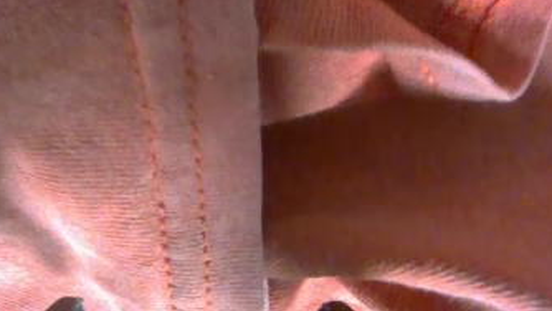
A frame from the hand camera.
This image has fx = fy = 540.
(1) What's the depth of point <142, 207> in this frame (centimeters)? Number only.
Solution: 8.4
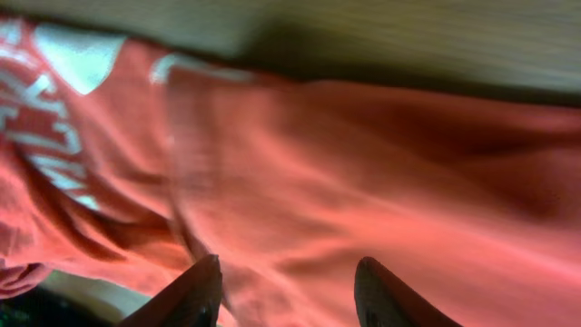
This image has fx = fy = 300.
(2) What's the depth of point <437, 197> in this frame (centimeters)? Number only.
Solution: 11.3
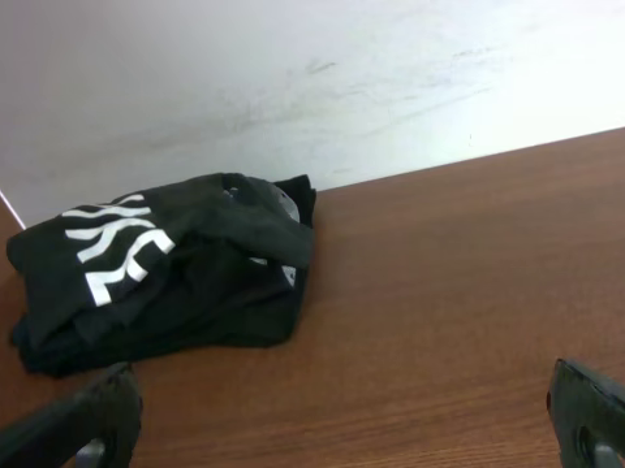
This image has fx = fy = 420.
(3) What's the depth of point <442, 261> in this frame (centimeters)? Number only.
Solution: 41.1
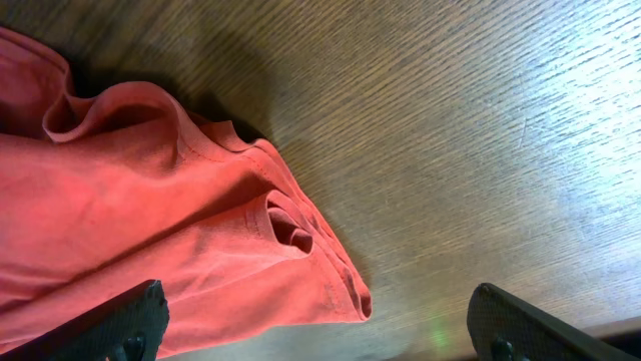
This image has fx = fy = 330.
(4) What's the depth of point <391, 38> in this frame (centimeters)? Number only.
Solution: 12.8
